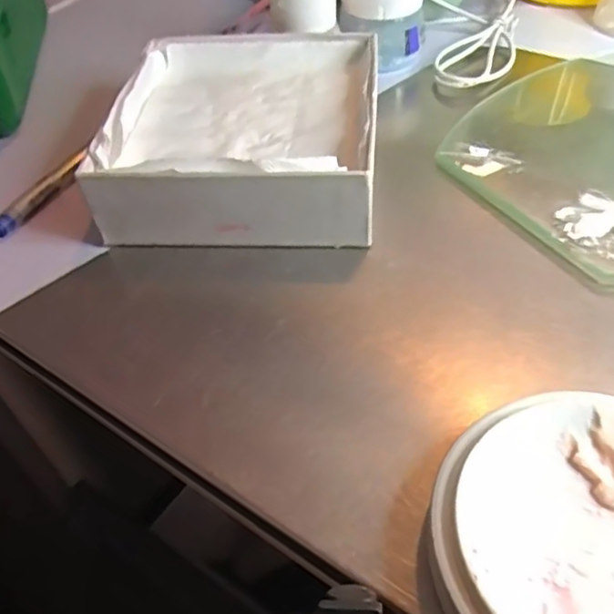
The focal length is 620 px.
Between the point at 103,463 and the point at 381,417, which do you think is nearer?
the point at 381,417

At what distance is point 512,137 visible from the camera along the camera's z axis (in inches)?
12.50

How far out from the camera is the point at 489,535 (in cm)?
17.2

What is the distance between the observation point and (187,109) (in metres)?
0.31

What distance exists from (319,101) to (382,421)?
0.17 meters

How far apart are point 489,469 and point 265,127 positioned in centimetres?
19.4

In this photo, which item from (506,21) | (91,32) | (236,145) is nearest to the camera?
(236,145)

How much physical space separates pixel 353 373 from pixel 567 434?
77 millimetres

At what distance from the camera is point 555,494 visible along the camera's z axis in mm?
185

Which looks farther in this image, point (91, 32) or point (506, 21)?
point (91, 32)

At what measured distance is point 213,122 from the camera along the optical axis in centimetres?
30.6

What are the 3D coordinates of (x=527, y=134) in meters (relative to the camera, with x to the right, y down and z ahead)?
(0.113, -0.088, 0.318)

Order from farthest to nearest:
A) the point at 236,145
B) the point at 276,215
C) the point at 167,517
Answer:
the point at 167,517
the point at 236,145
the point at 276,215

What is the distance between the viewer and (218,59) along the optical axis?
33.6 centimetres

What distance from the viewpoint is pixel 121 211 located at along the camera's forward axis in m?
0.27

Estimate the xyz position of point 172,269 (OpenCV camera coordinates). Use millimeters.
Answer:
(-60, -17, 278)

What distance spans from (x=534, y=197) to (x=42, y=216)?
237mm

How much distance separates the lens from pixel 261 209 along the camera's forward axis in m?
0.26

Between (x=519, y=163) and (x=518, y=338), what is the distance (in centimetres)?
10.4

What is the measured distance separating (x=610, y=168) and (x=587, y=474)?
0.17 meters

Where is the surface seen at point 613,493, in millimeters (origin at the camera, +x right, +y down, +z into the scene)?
(90, 54, 182)

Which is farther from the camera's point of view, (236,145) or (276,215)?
(236,145)

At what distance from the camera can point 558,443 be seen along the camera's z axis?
19.1 cm
